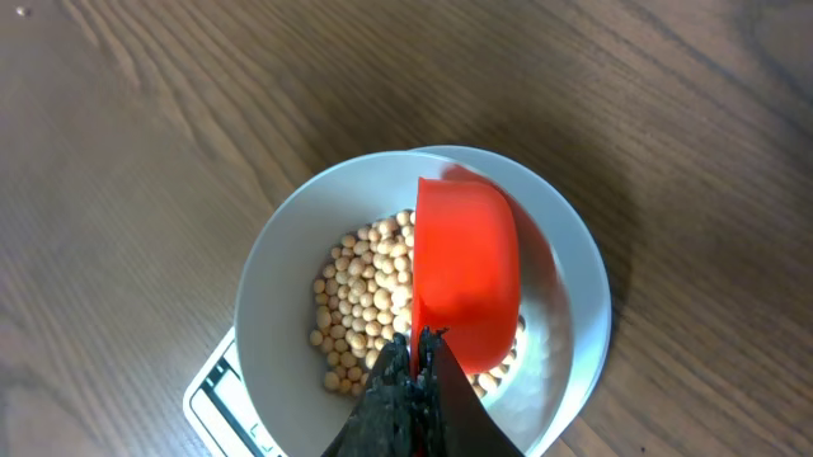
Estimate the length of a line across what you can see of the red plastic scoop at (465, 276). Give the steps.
Actual span: about 2.9 cm
Edge pixels: (413, 276), (518, 276)
Span in the image = 518 - 413 = 105 px
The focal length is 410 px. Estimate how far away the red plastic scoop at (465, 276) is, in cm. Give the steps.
Distance = focal length * actual span / span in the image = 410 * 2.9 / 105 = 11.3 cm
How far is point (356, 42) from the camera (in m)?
0.263
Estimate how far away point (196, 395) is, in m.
0.229
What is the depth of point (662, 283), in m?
0.195
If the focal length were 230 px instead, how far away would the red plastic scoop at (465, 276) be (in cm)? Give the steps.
Distance = focal length * actual span / span in the image = 230 * 2.9 / 105 = 6.4 cm
